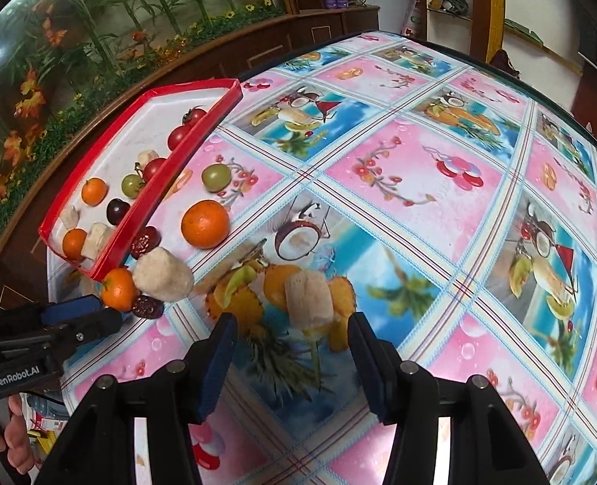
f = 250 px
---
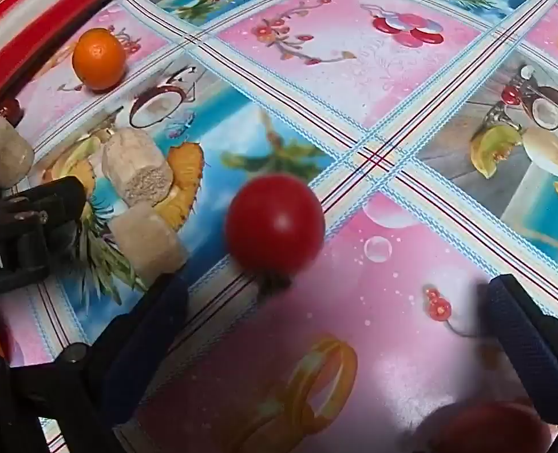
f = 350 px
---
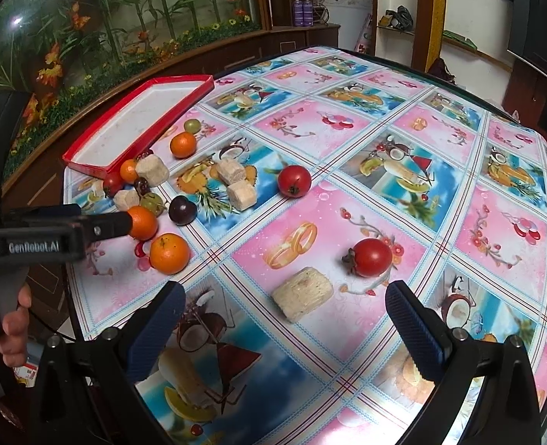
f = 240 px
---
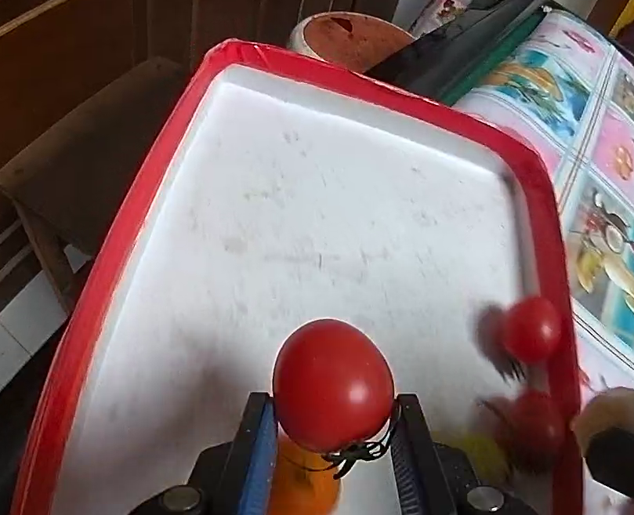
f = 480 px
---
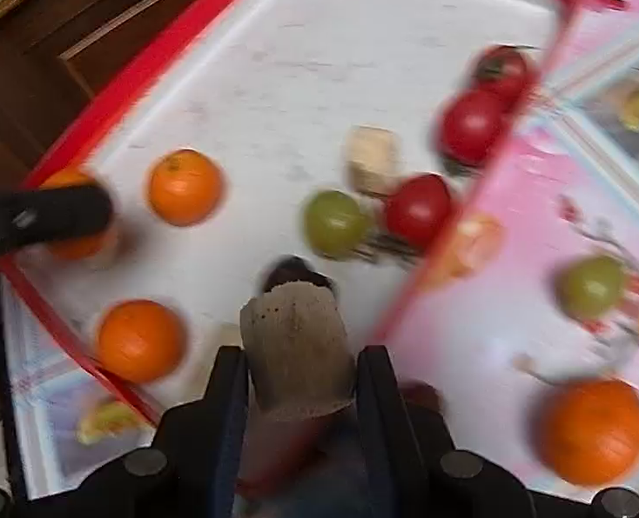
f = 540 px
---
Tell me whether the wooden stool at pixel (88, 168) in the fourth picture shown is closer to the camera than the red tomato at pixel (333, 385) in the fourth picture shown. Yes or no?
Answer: No.
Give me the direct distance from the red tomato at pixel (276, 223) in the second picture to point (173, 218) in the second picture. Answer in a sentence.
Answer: The distance from the red tomato at pixel (276, 223) in the second picture to point (173, 218) in the second picture is 2.1 inches.
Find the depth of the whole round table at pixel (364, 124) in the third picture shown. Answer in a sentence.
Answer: The camera is separated from the whole round table at pixel (364, 124) in the third picture shown by 11.5 inches.
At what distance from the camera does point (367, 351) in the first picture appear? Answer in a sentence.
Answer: Point (367, 351) in the first picture is at a depth of 3.3 inches.
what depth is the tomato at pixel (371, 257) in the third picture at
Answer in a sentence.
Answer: Seen from the camera, the tomato at pixel (371, 257) in the third picture lies at a depth of 6.0 inches.
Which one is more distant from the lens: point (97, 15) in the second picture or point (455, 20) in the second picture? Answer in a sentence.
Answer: Of point (97, 15) in the second picture and point (455, 20) in the second picture, the one sitting further away is point (97, 15) in the second picture.
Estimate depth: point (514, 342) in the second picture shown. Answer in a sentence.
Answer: Judging by eye, point (514, 342) in the second picture shown is 3.1 inches from the camera.
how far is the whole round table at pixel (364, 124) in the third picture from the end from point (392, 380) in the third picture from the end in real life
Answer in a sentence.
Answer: Point (392, 380) in the third picture from the end and the whole round table at pixel (364, 124) in the third picture from the end are 11.9 inches apart.
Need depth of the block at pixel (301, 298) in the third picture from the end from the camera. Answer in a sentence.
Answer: The depth at the block at pixel (301, 298) in the third picture from the end is 5.6 inches.
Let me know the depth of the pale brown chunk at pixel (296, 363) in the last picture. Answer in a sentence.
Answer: Along the camera's viewing axis, the pale brown chunk at pixel (296, 363) in the last picture is 4.6 inches out.
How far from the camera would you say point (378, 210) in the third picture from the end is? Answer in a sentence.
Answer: The depth at point (378, 210) in the third picture from the end is 8.1 inches.
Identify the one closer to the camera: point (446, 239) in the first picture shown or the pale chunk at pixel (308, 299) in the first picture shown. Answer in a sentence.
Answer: Of point (446, 239) in the first picture shown and the pale chunk at pixel (308, 299) in the first picture shown, nearest the camera position is the pale chunk at pixel (308, 299) in the first picture shown.
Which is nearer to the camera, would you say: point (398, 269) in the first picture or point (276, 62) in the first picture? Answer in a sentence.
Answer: From the camera's viewpoint, the closer of point (398, 269) in the first picture and point (276, 62) in the first picture is point (398, 269) in the first picture.
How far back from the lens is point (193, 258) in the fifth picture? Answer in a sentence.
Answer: Along the camera's viewing axis, point (193, 258) in the fifth picture is 9.3 inches out.
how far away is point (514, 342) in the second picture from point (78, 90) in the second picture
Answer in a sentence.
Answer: Point (78, 90) in the second picture and point (514, 342) in the second picture sit about 10.1 inches from each other.
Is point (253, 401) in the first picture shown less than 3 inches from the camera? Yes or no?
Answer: No.
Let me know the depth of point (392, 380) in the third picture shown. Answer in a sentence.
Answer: Along the camera's viewing axis, point (392, 380) in the third picture shown is 4.7 inches out.
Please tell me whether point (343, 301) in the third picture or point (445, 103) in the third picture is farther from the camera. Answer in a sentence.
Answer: Comparing point (445, 103) in the third picture and point (343, 301) in the third picture, the more distant object is point (445, 103) in the third picture.
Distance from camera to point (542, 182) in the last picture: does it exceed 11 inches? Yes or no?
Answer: No.
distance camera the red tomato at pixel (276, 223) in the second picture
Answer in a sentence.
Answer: The z-distance from the camera to the red tomato at pixel (276, 223) in the second picture is 3.9 inches.
